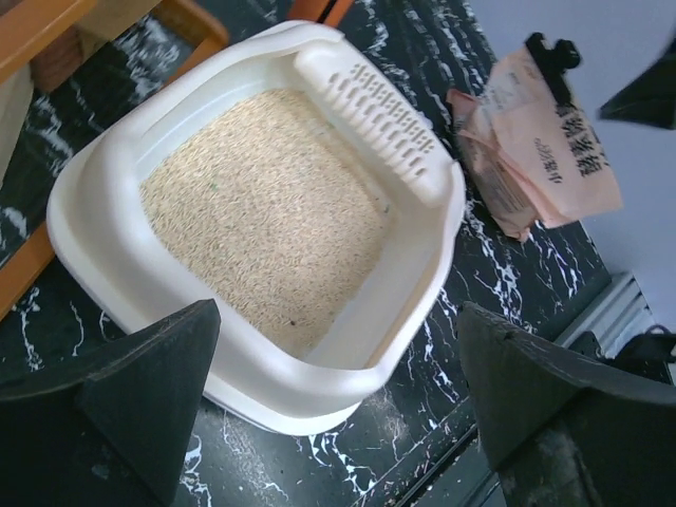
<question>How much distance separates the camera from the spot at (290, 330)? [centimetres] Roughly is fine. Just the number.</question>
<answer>41</answer>
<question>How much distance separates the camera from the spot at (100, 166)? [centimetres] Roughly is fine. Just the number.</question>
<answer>22</answer>
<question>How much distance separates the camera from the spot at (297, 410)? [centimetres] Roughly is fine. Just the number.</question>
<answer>28</answer>
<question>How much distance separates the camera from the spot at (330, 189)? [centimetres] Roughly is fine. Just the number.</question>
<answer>47</answer>
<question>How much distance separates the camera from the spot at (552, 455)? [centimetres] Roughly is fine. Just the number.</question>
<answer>8</answer>
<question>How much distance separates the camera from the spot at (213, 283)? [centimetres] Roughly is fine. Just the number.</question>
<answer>38</answer>
